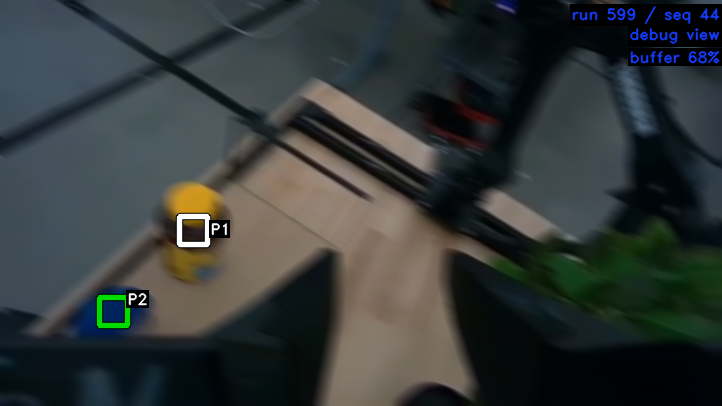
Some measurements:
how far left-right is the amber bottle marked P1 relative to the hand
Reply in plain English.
It comes to 19.2 cm left.
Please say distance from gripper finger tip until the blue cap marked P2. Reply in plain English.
Estimated at 34.4 cm.
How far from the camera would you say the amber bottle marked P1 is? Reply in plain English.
The amber bottle marked P1 sits about 38.7 cm away.
